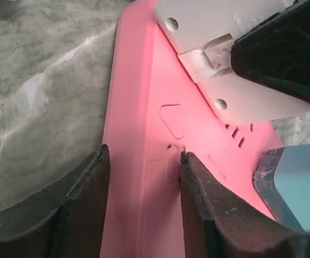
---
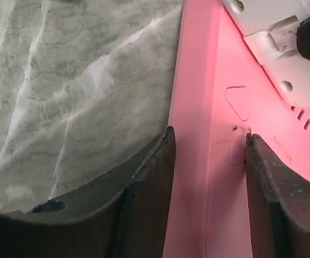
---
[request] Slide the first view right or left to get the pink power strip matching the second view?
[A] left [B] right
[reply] B
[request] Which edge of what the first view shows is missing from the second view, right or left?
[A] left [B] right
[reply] B
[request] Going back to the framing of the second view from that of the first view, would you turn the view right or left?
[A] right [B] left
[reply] B
